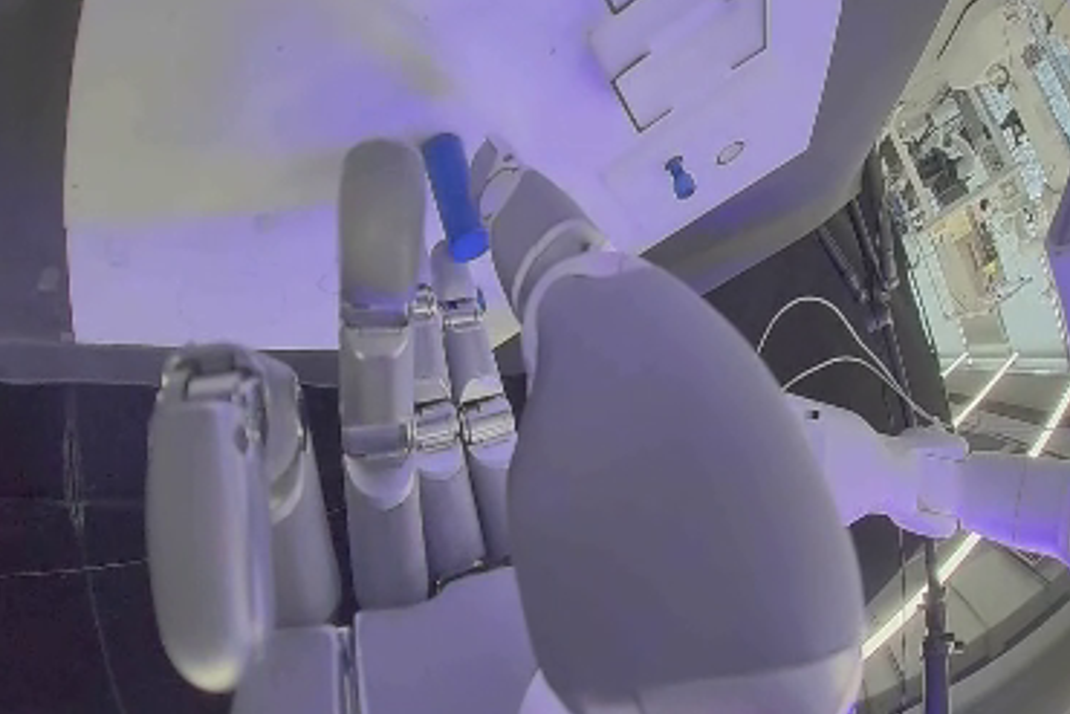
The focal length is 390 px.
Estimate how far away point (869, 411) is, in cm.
61.5
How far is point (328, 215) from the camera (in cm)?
15.9
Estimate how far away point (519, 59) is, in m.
0.13
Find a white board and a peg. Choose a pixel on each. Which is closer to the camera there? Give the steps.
White board: at (313, 18), depth: about 8.6 cm
Peg: at (452, 198), depth: about 13.0 cm
Comparison: 8.6 < 13.0
Answer: white board
